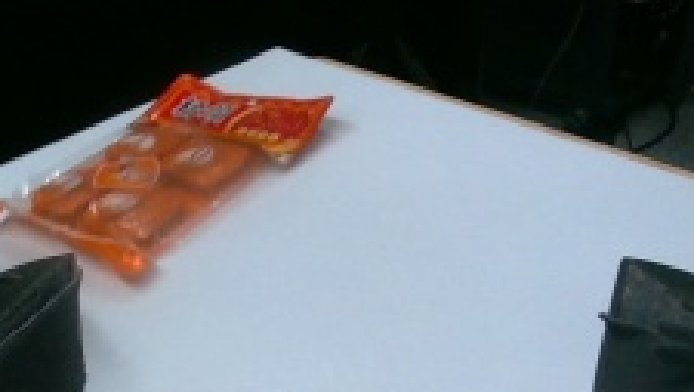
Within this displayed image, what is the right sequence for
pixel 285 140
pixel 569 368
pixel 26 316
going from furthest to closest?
pixel 285 140 > pixel 569 368 > pixel 26 316

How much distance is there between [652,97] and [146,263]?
167.1cm

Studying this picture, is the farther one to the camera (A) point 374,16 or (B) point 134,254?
(A) point 374,16

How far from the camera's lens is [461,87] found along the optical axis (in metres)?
1.72

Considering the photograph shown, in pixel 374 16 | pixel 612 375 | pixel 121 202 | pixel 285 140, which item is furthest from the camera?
pixel 374 16

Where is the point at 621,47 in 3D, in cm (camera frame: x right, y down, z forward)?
(63.5, -34.1, 168.9)

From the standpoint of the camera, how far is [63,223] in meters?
0.47

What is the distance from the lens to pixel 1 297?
0.08 meters

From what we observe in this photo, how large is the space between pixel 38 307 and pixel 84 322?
35.3 cm

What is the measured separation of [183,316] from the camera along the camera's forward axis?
39.6cm

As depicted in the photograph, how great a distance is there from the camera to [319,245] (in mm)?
449

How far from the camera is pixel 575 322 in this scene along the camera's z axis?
0.37m

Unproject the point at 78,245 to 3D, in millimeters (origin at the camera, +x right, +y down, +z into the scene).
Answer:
(-189, 34, 453)

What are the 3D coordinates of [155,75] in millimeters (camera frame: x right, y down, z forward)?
(-399, -249, 1387)

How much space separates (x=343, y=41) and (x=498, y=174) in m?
1.30

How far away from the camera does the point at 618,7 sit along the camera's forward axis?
5.239 ft

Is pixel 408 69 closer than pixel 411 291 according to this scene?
No

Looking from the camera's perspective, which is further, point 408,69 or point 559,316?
point 408,69

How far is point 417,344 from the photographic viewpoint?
36.6 centimetres

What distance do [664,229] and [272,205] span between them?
25.7 centimetres

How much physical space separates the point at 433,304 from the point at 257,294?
0.350 feet

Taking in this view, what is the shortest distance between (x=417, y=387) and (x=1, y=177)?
0.43 metres

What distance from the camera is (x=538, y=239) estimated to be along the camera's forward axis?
436 millimetres
